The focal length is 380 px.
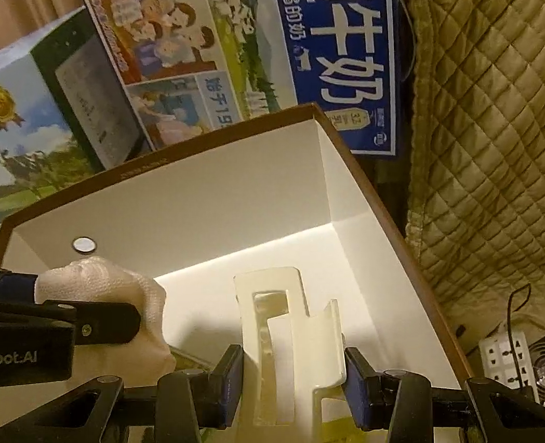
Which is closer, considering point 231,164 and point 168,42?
point 231,164

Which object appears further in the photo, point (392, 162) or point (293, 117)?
point (392, 162)

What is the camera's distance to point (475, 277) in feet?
1.720

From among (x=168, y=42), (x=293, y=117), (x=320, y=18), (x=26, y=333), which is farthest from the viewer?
(x=168, y=42)

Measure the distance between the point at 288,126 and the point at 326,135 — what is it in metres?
0.029

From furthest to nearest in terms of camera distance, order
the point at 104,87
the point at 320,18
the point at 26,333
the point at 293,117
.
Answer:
1. the point at 104,87
2. the point at 320,18
3. the point at 293,117
4. the point at 26,333

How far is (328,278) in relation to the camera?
0.937 feet

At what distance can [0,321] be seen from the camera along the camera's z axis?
98mm

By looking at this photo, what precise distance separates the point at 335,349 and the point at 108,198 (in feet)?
0.642

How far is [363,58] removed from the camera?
0.958 feet

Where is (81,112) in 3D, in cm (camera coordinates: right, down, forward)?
(-19.4, -11.5, 35.1)

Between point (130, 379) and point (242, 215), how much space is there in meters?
0.159

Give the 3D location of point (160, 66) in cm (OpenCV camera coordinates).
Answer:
(-10.7, -15.0, 34.2)

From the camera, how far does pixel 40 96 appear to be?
308 mm

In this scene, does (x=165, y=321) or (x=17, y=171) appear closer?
(x=165, y=321)

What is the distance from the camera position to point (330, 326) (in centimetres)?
13.4

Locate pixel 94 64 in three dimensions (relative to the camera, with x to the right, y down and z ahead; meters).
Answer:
(-0.193, -0.174, 0.370)

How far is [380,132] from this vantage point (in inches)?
13.50

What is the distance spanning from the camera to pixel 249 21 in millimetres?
289

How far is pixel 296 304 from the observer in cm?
14.4

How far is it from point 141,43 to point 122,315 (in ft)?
0.897

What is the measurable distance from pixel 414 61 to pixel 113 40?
283 mm

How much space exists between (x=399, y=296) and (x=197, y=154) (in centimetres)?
15.3
